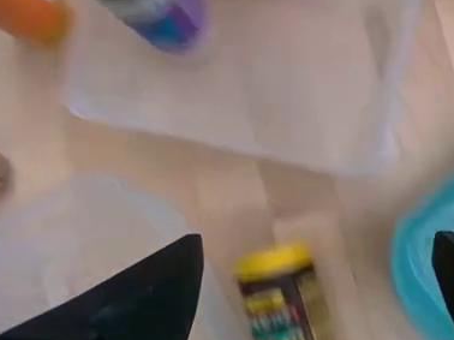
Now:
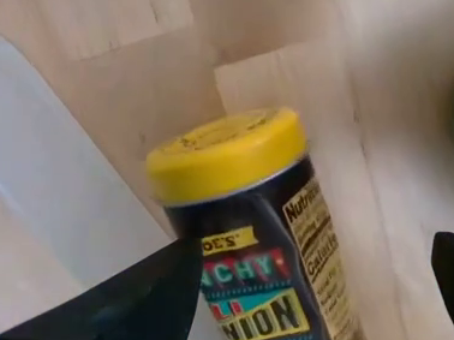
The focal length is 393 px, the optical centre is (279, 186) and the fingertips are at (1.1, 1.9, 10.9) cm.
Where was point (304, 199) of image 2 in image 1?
[309, 281]
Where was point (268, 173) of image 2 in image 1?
[291, 267]
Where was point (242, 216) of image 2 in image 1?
[276, 285]
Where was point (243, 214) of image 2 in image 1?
[277, 284]
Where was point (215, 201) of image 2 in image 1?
[264, 276]
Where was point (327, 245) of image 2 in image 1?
[321, 314]
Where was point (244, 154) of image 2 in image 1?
[280, 255]
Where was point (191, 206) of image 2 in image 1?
[253, 278]
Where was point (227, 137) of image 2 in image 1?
[273, 248]
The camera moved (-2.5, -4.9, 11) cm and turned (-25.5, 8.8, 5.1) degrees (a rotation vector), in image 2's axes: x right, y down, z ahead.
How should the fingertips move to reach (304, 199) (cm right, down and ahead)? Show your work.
Same point in image 1: (309, 281)
Lens distortion: small
Corrected for the turn = (309, 281) rotated by (25.5, -8.8, -5.1) degrees = (248, 103)
Disparity in y = 103 − 199 = -96 px
Pixels from centre = 103 − 186 = -83 px
Depth = (focal length × move down − pixels from centre × move ahead) / disparity = (393 × (-4.9) − (-83) × 11) / (-96) = (-1925.7 − (-913)) / (-96) = -1012.7 / (-96) = 10.5 cm
Right of the camera = (x − centre x) × depth / focal length = (304 − 279) × 10.5 / 393 = 0.7 cm
Down from the camera = (y − centre y) × depth / focal length = (199 − 186) × 10.5 / 393 = 0.3 cm
Offset = (right, down, depth) − fingertips = (0.7, 0.3, 10.5) − (1.1, 1.9, 10.9) = (-0.4, -1.6, -0.4) cm
Between the fingers? maybe
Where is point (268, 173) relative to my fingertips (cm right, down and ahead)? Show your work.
Same point in image 1: (291, 267)
Lens distortion: small
Corrected for the turn = (291, 267) rotated by (25.5, -8.8, -5.1) degrees = (229, 90)
Disparity in y = 90 − 173 = -83 px
Pixels from centre = 90 − 186 = -96 px
Depth = (focal length × move down − pixels from centre × move ahead) / disparity = (393 × (-4.9) − (-96) × 11) / (-83) = (-1925.7 − (-1056)) / (-83) = -869.7 / (-83) = 10.5 cm
Right of the camera = (x − centre x) × depth / focal length = (268 − 279) × 10.5 / 393 = -0.3 cm
Down from the camera = (y − centre y) × depth / focal length = (173 − 186) × 10.5 / 393 = -0.3 cm
Offset = (right, down, depth) − fingertips = (-0.3, -0.3, 10.5) − (1.1, 1.9, 10.9) = (-1.4, -2.2, -0.4) cm
Between the fingers? no
